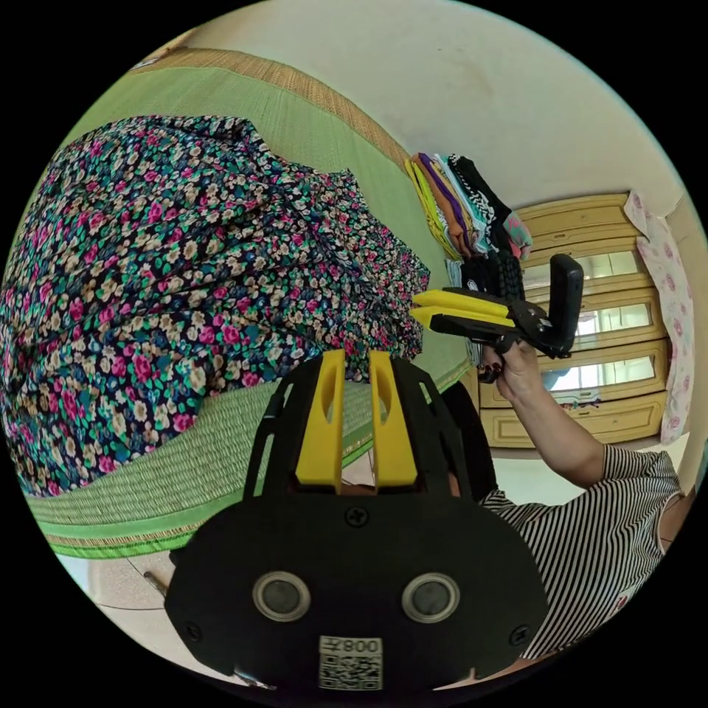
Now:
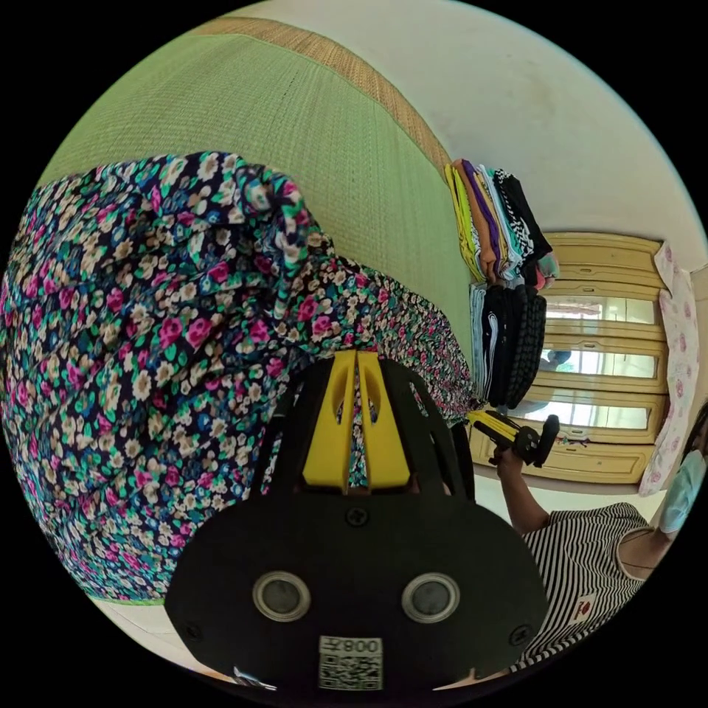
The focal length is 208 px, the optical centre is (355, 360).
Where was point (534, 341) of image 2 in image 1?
[515, 297]
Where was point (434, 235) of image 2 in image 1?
[402, 213]
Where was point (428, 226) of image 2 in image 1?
[396, 206]
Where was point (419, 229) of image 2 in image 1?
[388, 206]
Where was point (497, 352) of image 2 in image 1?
hidden
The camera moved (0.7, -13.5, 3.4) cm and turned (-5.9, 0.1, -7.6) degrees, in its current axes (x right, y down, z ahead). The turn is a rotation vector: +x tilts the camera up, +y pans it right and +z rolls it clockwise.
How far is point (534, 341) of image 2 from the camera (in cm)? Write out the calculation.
In image 1: (515, 297)
Lens distortion: too large to triangulate
Estimated depth: about 47.1 cm
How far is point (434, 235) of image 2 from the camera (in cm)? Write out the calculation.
In image 1: (402, 213)
Lens distortion: too large to triangulate
Estimated depth: about 35.7 cm
